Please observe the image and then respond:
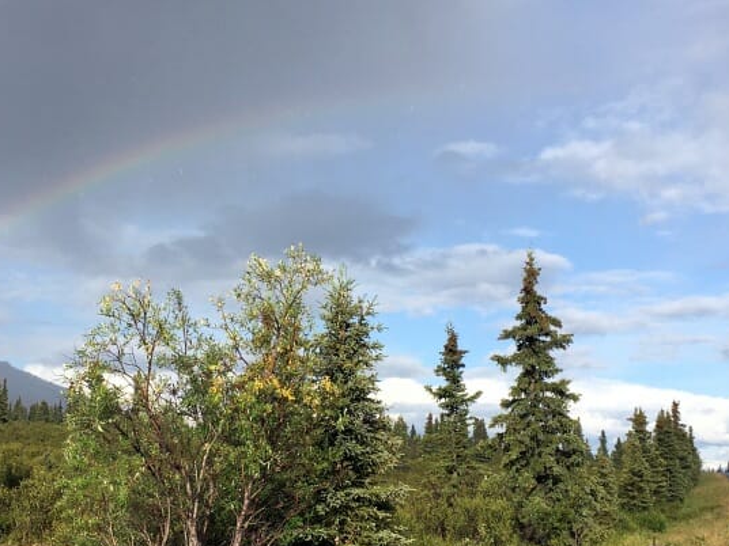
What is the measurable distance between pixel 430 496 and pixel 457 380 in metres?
12.4

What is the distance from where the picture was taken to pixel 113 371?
11.8 m

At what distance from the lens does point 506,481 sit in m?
30.9

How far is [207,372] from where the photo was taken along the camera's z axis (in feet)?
39.5

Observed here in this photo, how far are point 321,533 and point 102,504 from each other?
14.7ft

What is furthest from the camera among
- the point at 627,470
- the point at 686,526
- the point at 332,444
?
the point at 627,470

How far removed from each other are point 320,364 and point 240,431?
2.23 meters

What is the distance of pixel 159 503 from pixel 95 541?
4.99ft

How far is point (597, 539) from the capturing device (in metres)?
29.8

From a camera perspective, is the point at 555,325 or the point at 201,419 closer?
the point at 201,419

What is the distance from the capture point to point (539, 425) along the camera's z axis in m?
30.9

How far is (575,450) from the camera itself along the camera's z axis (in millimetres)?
30956

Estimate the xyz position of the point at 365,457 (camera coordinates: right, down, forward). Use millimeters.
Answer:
(0, 4000, 15566)

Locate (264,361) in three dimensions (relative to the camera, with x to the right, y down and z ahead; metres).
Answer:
(-1.70, 1.53, 12.21)

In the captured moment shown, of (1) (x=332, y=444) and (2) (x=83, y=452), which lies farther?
(1) (x=332, y=444)

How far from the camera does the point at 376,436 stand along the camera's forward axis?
15852 mm

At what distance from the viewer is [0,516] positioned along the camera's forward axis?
27.1 meters

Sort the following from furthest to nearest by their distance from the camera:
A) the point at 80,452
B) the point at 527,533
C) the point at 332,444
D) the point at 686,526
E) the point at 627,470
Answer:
the point at 627,470 > the point at 686,526 > the point at 527,533 > the point at 332,444 > the point at 80,452

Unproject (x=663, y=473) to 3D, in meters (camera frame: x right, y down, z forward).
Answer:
(25.49, 17.44, 63.85)

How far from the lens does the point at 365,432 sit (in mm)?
15765

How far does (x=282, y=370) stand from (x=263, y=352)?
446mm

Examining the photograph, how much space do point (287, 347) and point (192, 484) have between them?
2.90 m
